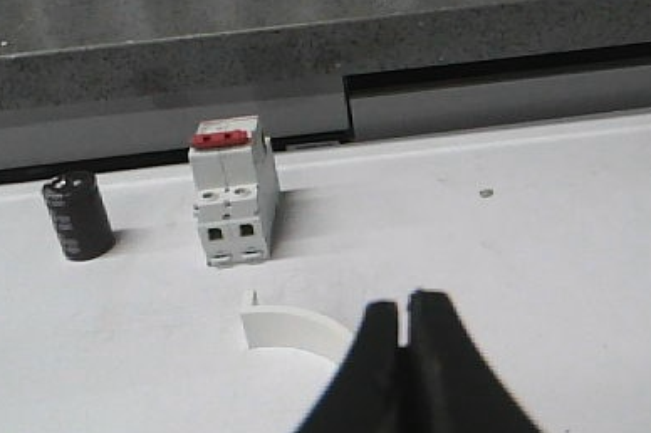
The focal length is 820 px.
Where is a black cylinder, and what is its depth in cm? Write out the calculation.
Location: (74, 200)
Edges: (64, 173), (93, 257)
Apparent size = sqrt((93 - 64)**2 + (257 - 173)**2) = 89 px
Actual size ~ 5.2 cm
Depth = focal length * actual size / apparent size = 820 * 5.2 / 89 = 47.9 cm
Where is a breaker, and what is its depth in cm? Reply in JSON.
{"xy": [230, 155], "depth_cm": 45.6}
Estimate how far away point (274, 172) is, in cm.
52.0
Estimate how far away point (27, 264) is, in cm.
49.7
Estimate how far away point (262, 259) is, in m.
0.47
